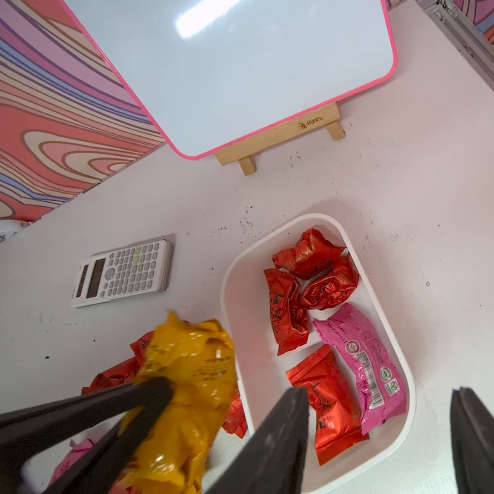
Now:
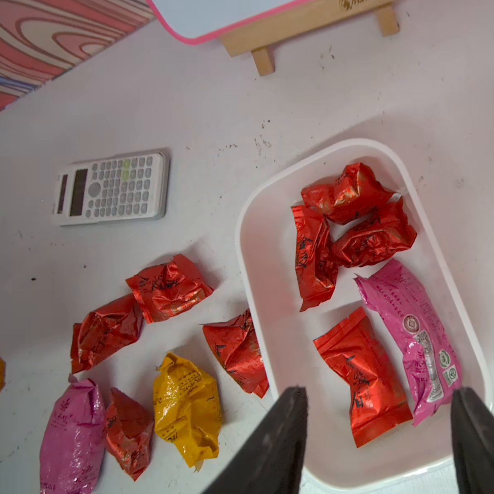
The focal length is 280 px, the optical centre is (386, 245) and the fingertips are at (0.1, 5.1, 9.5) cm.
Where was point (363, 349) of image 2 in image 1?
[326, 377]
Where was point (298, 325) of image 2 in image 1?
[274, 367]
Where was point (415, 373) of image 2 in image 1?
[363, 389]
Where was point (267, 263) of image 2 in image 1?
[247, 318]
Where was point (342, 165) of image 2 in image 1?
[301, 233]
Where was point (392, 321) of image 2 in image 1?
[343, 348]
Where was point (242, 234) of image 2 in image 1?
[225, 295]
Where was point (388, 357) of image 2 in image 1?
[348, 383]
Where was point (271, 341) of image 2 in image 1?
[250, 382]
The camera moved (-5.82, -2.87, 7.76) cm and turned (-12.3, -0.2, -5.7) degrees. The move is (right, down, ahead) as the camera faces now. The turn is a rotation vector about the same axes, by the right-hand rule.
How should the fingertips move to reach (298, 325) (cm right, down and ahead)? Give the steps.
Match in image 1: (274, 367)
Lens distortion: small, but non-square pixels can throw off triangulation
Estimated depth ≈ 29.5 cm
Right of the camera ≈ -9.3 cm
Down from the camera ≈ 7.8 cm
From the fingertips = (right, down, depth) - fingertips = (-9.3, 7.8, 29.5) - (0.1, 5.1, 9.5) = (-9.4, 2.7, 20.0) cm
Would closing now pinch that exact spot? no
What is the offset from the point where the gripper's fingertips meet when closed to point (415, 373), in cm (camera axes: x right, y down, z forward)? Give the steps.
Match in image 1: (363, 389)
Lens distortion: small
With the camera's turn undone = (363, 389) rotated by (12.3, 0.2, 5.7) degrees = (356, 317)
Parallax in x = 356 - 415 = -59 px
Pixels from centre = 356 - 386 = -30 px
Depth = (focal length · move right - pixels from centre · move ahead) / parallax = (280 · (-5.82) - (-30) · 7.76) / (-59) = (-1629.6 - (-232.8)) / (-59) = -1396.8 / (-59) = 23.7 cm
Right of the camera ≈ 2.4 cm
Down from the camera ≈ 10.1 cm
From the fingertips = (right, down, depth) - fingertips = (2.4, 10.1, 23.7) - (0.1, 5.1, 9.5) = (2.3, 5.0, 14.2) cm
Would closing now pinch that exact spot? no
